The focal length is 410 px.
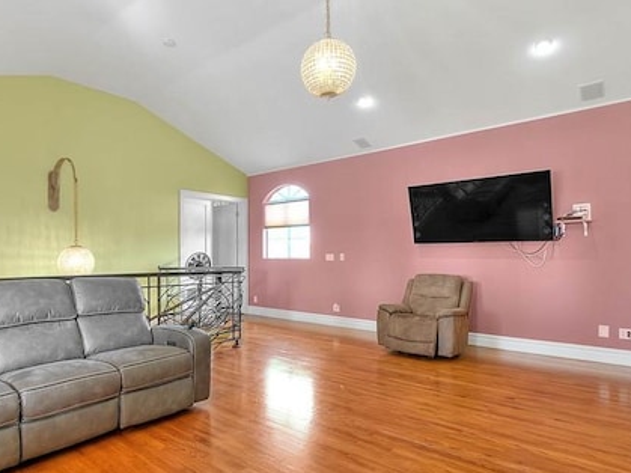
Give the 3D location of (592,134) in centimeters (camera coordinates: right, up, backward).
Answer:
(301, 111, -496)

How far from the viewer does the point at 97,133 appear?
5.84m

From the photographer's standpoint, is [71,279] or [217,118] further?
[217,118]

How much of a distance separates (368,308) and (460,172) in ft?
7.86

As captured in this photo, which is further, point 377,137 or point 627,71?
point 377,137

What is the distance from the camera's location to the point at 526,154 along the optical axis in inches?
210

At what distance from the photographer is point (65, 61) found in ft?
16.1

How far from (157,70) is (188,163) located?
81.6 inches

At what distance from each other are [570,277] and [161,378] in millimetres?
4567

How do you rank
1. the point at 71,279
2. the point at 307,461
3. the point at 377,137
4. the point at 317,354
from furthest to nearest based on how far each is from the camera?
the point at 377,137 > the point at 317,354 > the point at 71,279 > the point at 307,461

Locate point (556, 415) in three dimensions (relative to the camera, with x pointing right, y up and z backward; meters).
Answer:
(1.78, -1.34, -3.29)

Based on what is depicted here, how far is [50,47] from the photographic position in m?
4.48

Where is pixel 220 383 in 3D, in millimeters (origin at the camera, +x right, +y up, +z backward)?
(-905, -1386, -3775)

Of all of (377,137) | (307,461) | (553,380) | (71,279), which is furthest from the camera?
(377,137)

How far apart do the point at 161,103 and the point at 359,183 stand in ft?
11.0

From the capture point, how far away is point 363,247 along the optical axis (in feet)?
21.8

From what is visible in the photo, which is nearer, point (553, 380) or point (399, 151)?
point (553, 380)

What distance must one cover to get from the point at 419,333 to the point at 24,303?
13.0 feet

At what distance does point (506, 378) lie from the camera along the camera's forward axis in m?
4.17

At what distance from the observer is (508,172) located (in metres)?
5.44

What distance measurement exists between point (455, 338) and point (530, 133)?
2629mm

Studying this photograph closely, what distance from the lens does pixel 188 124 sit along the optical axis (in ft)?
22.2

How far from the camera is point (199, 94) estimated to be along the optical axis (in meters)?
5.88
